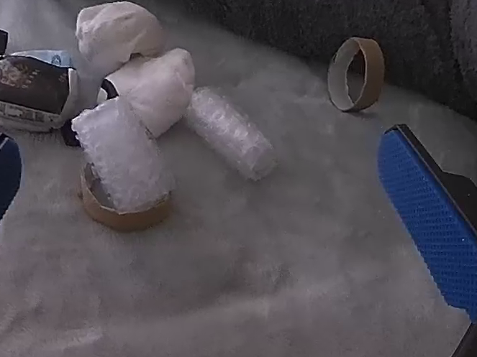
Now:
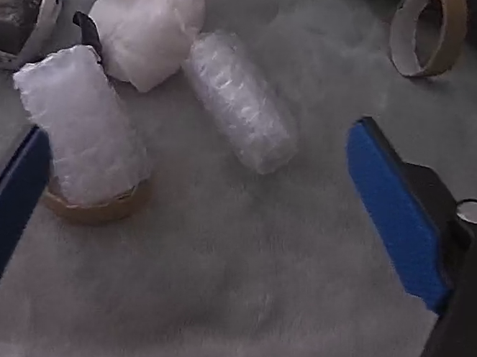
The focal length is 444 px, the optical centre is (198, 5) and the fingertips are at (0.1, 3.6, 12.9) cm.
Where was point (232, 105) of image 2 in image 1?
[227, 130]
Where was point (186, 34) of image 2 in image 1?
[186, 90]
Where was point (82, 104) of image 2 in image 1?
[127, 137]
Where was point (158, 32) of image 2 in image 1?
[165, 90]
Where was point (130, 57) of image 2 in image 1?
[146, 110]
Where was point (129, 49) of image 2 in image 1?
[144, 105]
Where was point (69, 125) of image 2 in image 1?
[118, 152]
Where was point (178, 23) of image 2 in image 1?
[180, 82]
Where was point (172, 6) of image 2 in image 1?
[174, 71]
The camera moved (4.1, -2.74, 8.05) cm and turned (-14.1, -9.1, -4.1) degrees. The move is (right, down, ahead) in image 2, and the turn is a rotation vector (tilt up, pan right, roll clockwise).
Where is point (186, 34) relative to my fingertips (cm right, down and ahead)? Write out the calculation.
In image 1: (186, 90)
Lens distortion: small
Without the rotation = (186, 90) rotated by (14.1, 9.1, 4.1) degrees = (255, -19)
Disparity in x = 255 - 186 = 69 px
Pixels from centre = 255 - 198 = 57 px
Depth = (focal length * move right - pixels from centre * move ahead) / disparity = (444 * 4.1 - 57 * 8.05) / 69 = (1820.4 - 458.85) / 69 = 1361.55 / 69 = 19.7 cm
Right of the camera = (x - centre x) * depth / focal length = (186 - 198) * 19.7 / 444 = -0.5 cm
Down from the camera = (y - centre y) * depth / focal length = (34 - 5) * 19.7 / 444 = 1.3 cm
Offset = (right, down, depth) - fingertips = (-0.5, 1.3, 19.7) - (0.1, 3.6, 12.9) = (-0.6, -2.3, 6.8) cm
If I closed now, would that point be between the fingertips? no
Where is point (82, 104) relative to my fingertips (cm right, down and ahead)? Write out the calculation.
In image 1: (127, 137)
Lens distortion: small
Without the rotation = (127, 137) rotated by (14.1, 9.1, 4.1) degrees = (195, 20)
Disparity in x = 195 - 82 = 113 px
Pixels from centre = 195 - 198 = -3 px
Depth = (focal length * move right - pixels from centre * move ahead) / disparity = (444 * 4.1 - (-3) * 8.05) / 113 = (1820.4 - (-24.15)) / 113 = 1844.55 / 113 = 16.3 cm
Right of the camera: about -4.5 cm
Down from the camera: about 3.8 cm
Offset = (right, down, depth) - fingertips = (-4.5, 3.8, 16.3) - (0.1, 3.6, 12.9) = (-4.6, 0.2, 3.4) cm
If I closed now, would that point be between the fingertips? no
